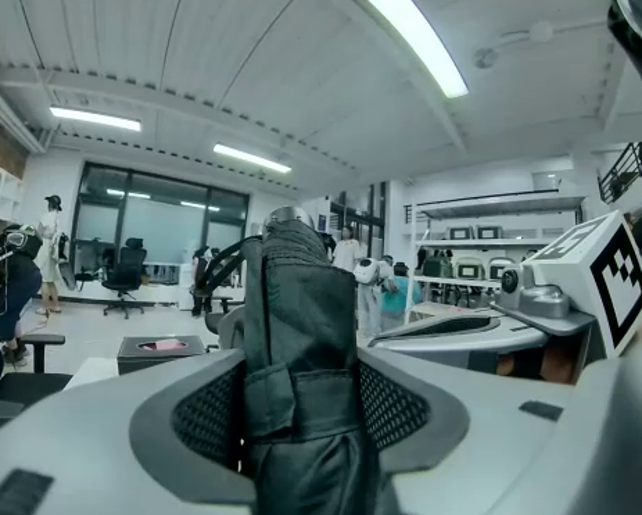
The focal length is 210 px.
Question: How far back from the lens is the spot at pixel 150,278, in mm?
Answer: roughly 3340 millimetres

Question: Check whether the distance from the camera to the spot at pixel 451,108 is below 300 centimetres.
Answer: yes

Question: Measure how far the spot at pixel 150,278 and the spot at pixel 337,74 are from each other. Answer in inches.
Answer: roughly 177.3 inches

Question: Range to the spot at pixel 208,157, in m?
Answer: roughly 3.434 metres

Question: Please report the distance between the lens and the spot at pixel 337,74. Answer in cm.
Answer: roughly 163.6 centimetres

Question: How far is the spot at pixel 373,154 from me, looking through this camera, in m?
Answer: roughly 3.218 metres

